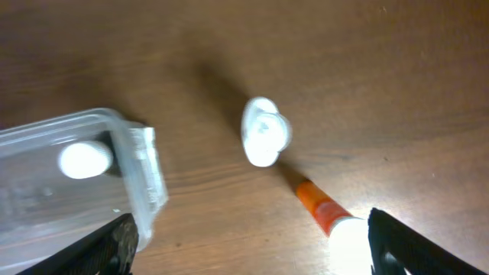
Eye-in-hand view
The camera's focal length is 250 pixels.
**Question:** Is 67 millimeters more than the distance from the fingertips to the white cap at pixel column 85, row 159?
**Answer:** no

**Question:** How far in front of the end effector tip, along its axis, is the orange tube? Answer in millimeters. No need to be exact.
**Answer:** 105 millimeters from the fingertips.

**Question:** What is the lateral distance, with direction, from the gripper tips to the orange tube? Answer in millimeters. No need to be exact.
**Answer:** Looks like 74 millimeters right.

